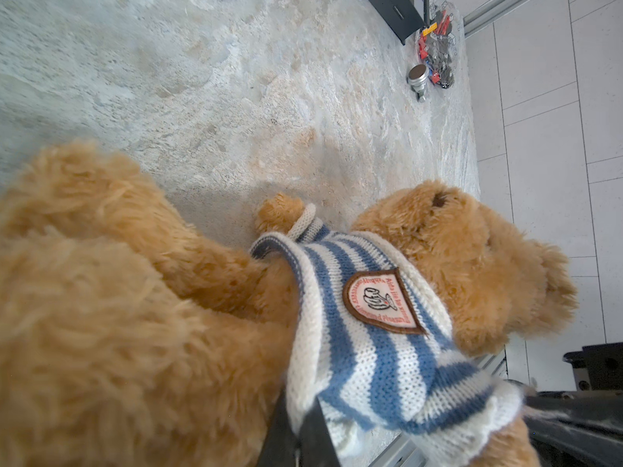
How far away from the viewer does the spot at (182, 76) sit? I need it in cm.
Roughly 17.7 cm
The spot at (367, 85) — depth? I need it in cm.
Roughly 33.9 cm
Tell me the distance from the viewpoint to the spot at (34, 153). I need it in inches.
Roughly 4.8 in
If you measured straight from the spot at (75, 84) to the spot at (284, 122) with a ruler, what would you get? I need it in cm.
Roughly 14.3 cm
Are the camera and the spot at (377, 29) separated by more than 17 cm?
Yes
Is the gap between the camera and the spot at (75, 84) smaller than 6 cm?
No
